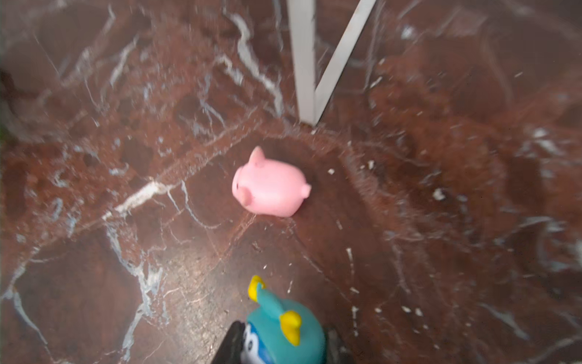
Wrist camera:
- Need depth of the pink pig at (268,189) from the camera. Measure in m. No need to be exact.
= 0.14
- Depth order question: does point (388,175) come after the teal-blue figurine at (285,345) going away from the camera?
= yep
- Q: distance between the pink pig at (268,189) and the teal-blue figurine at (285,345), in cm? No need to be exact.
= 8
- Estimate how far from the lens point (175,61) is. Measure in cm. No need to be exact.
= 22
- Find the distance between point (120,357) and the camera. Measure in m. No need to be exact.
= 0.14
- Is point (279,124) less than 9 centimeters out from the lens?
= nope
